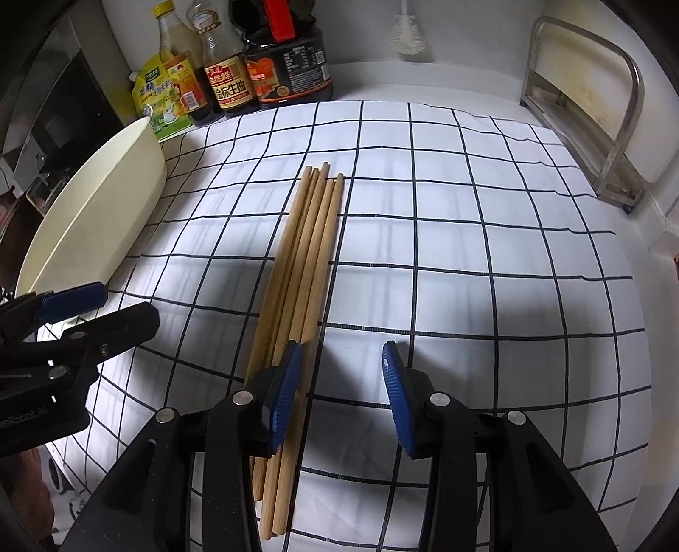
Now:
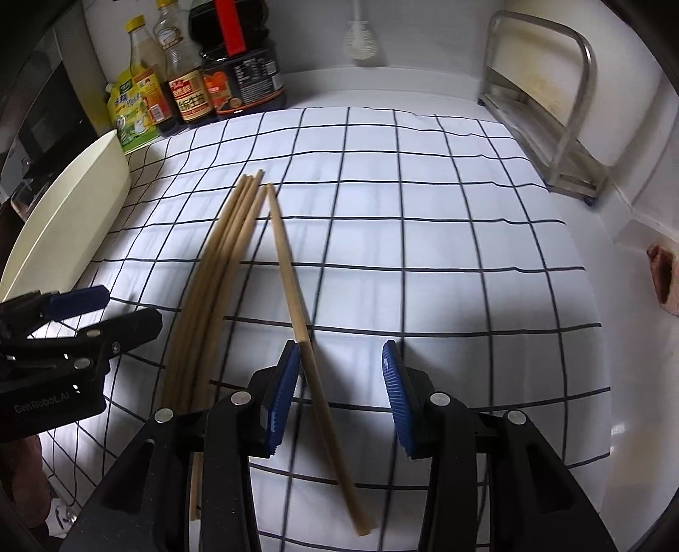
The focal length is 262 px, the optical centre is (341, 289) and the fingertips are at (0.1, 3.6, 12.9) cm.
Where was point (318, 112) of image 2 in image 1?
[374, 105]
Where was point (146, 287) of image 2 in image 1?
[201, 286]
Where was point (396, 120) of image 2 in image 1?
[455, 119]
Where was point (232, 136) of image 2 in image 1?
[284, 125]
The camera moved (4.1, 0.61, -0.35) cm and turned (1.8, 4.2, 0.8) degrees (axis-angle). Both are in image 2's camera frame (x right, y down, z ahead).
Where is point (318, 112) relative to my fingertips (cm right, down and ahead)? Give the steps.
In image 1: (374, 105)
Lens distortion: too large to triangulate
Depth by eye: about 22.1 cm
Right of the camera: about -2.4 cm
Down from the camera: about -18.0 cm
From the fingertips = (right, down, depth) - fingertips = (-2.4, -18.0, 22.1) - (0.1, 3.6, 12.9) = (-2.5, -21.6, 9.2) cm
Would the fingertips close on that exact spot? no
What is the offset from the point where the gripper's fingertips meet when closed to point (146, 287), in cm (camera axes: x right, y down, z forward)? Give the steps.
In image 1: (201, 286)
Lens distortion: too large to triangulate
Depth by eye: about 15.9 cm
Right of the camera: about -14.9 cm
Down from the camera: about -0.2 cm
From the fingertips = (right, down, depth) - fingertips = (-14.9, -0.2, 15.9) - (0.1, 3.6, 12.9) = (-15.0, -3.8, 3.0) cm
Would the fingertips close on that exact spot? no
